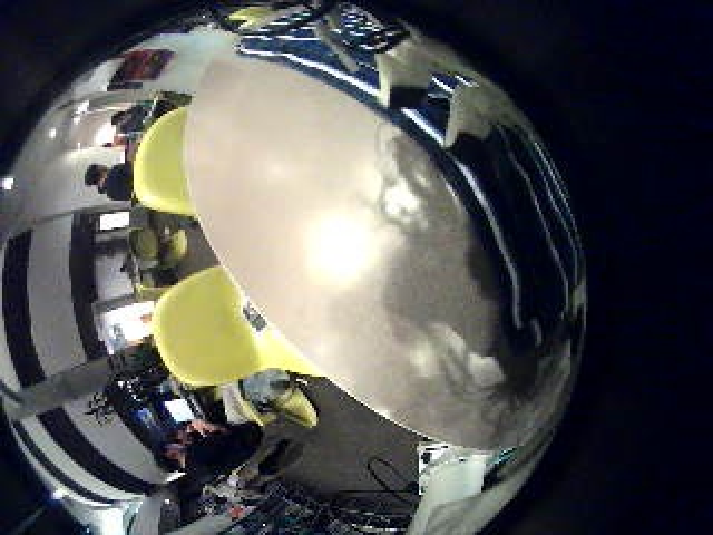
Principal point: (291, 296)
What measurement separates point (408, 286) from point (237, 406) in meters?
1.338

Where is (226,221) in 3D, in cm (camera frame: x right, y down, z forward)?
(-6.5, -7.6, 15.3)

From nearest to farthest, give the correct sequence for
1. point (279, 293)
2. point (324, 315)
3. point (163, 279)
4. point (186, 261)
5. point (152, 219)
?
point (324, 315) → point (279, 293) → point (186, 261) → point (163, 279) → point (152, 219)

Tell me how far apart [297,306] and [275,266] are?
0.035 meters

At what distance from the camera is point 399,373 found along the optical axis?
8.4 cm

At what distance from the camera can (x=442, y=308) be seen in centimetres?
6.4

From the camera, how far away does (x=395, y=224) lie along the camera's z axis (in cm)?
7.0

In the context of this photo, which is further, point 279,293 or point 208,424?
point 208,424

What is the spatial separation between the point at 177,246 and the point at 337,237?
2.748 metres

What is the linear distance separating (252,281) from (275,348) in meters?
0.551

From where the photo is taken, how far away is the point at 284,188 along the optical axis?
103 mm

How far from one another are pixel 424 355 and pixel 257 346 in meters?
0.711

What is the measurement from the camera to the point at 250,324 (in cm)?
70.0

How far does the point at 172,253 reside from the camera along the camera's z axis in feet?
6.943

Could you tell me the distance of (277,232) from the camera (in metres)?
0.117

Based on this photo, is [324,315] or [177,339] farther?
[177,339]

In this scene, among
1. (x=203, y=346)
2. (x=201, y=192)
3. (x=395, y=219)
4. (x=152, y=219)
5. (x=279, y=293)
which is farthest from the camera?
(x=152, y=219)

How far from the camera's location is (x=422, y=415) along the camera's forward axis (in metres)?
0.076

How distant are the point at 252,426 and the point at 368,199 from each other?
4.280 ft

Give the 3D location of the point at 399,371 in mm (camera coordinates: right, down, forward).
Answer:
(66, 45, 84)

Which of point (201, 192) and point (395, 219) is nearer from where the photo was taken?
point (395, 219)

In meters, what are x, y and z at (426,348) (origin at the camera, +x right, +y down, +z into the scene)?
(0.074, 0.028, 0.072)

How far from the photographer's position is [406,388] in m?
0.082
